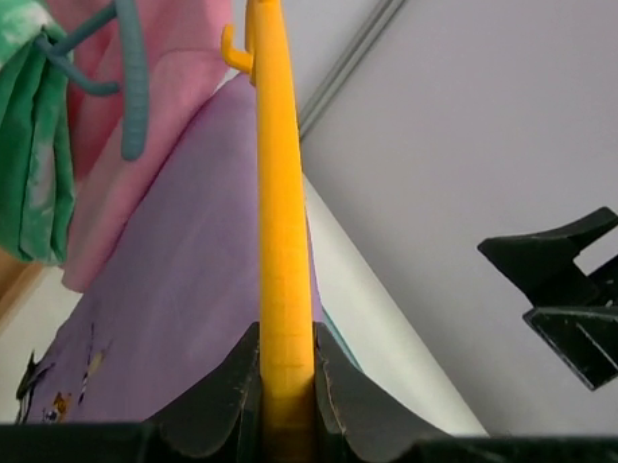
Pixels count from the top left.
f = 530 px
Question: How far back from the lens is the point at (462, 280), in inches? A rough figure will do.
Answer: Approximately 38 in.

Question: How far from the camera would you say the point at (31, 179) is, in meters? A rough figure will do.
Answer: Approximately 0.34 m.

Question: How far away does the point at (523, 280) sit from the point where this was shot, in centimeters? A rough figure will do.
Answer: Approximately 48 cm.

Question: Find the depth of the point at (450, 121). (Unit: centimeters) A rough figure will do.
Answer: Approximately 94 cm.

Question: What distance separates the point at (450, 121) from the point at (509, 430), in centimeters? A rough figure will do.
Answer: Approximately 56 cm.

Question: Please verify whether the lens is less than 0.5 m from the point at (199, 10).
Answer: Yes.

